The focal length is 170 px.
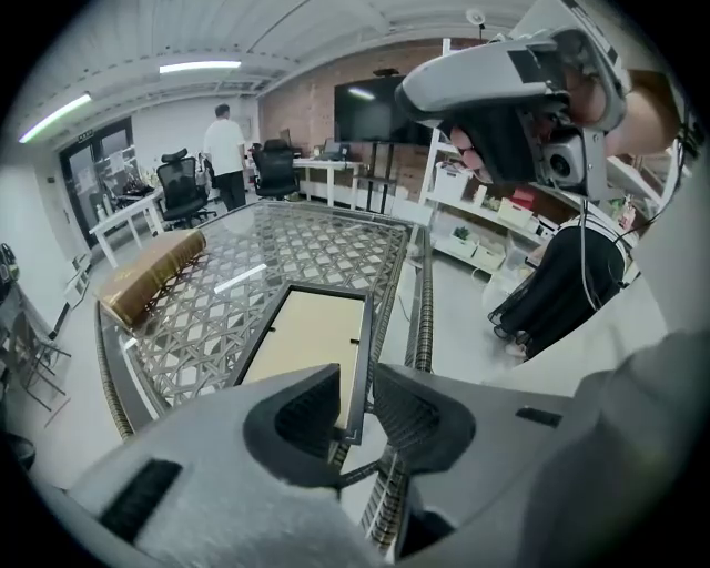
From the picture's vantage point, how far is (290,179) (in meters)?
2.05

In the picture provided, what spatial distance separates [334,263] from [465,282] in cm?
143.7

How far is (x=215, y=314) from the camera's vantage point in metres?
0.18

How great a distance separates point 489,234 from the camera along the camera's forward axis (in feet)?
4.92

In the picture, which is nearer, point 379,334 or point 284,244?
point 379,334

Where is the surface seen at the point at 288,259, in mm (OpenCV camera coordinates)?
(-119, -42, 292)

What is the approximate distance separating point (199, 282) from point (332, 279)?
23.2cm

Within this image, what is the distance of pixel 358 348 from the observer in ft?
0.51

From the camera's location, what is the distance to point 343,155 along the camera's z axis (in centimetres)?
208.1

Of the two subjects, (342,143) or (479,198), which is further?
(342,143)

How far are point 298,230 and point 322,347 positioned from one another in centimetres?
31.7

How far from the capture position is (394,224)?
442mm

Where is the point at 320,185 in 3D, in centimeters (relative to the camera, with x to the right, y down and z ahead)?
(-64.3, -179.0, 282.9)

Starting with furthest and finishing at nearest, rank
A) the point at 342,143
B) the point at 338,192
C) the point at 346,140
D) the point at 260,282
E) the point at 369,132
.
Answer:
the point at 338,192
the point at 342,143
the point at 346,140
the point at 369,132
the point at 260,282

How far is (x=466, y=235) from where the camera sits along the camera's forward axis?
137.8 centimetres

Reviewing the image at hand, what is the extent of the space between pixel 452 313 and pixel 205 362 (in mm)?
1248

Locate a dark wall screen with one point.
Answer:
(372,112)

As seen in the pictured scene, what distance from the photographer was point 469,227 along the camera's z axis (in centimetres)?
161.0
